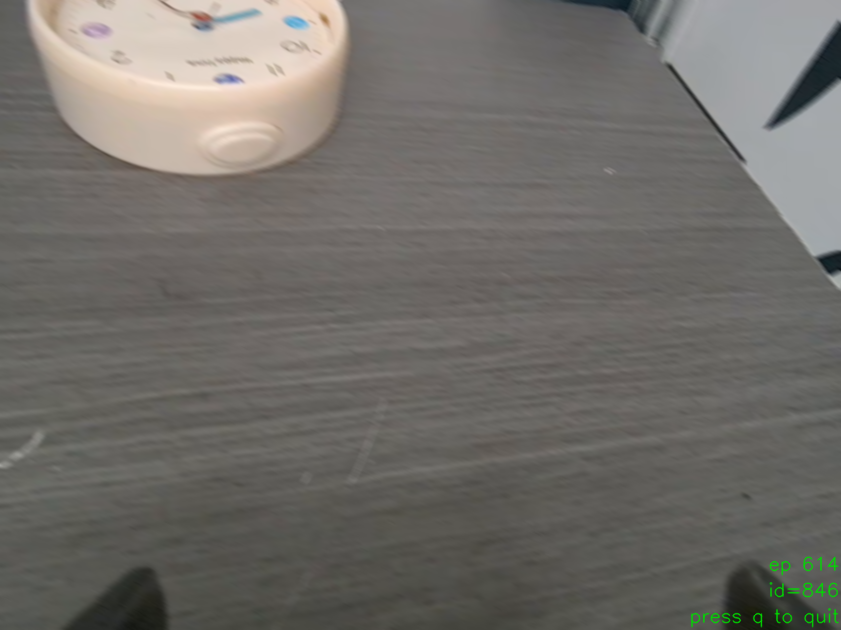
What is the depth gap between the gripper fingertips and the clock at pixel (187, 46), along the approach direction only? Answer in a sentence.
The clock at pixel (187, 46) lies ahead of the gripper tips, along the gripper axis, by 18.6 cm.

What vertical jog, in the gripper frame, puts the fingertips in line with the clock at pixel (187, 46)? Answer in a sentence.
In the eye-in-hand camera, the up/down gap between the gripper's aim and the clock at pixel (187, 46) is 5.3 cm up.

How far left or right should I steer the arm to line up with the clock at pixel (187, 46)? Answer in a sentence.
Laterally, the clock at pixel (187, 46) lies away from the gripper tips by 10.9 cm left.

